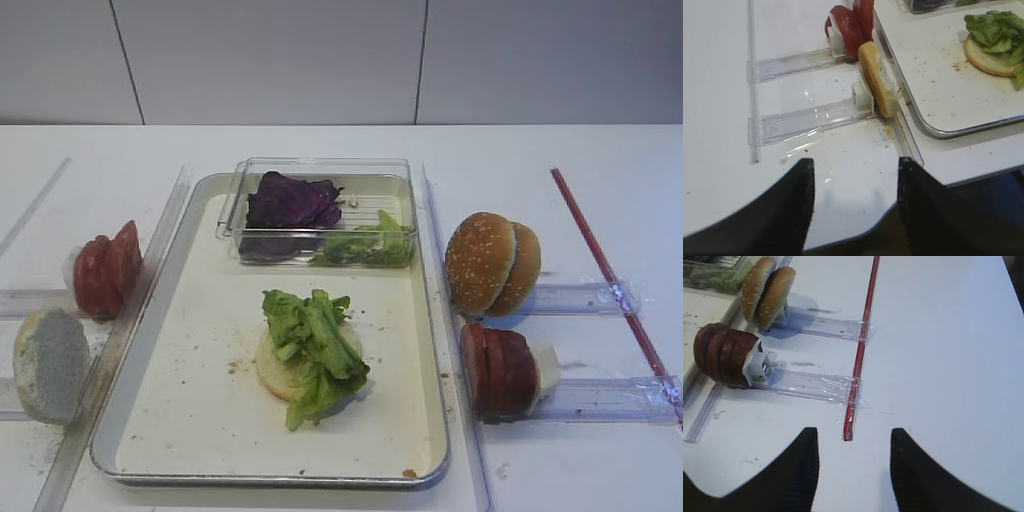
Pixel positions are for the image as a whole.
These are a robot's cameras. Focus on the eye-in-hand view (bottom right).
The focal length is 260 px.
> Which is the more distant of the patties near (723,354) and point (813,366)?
The farther one is point (813,366).
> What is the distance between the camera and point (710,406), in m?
I'd say 0.309 m.
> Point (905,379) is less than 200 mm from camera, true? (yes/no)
No
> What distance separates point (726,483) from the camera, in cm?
Its depth is about 26.2 cm.
